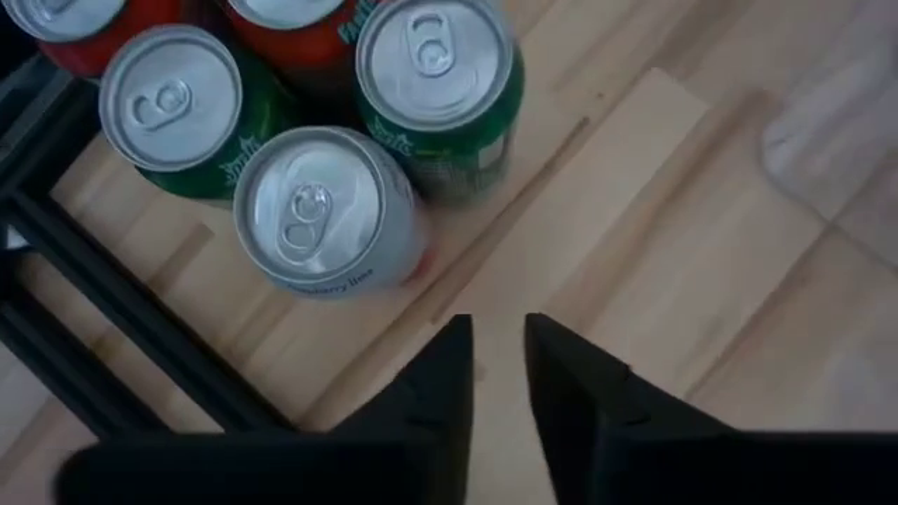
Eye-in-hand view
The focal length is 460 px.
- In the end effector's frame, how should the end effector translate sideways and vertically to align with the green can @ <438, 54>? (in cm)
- Left: 1.5 cm / up: 6.8 cm.
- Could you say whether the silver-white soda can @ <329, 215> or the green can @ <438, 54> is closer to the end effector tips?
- The silver-white soda can.
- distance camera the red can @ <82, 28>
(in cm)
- 17.1 cm.
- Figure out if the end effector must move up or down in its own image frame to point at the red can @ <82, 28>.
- Up.
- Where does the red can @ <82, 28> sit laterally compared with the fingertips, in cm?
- Left: 15.1 cm.
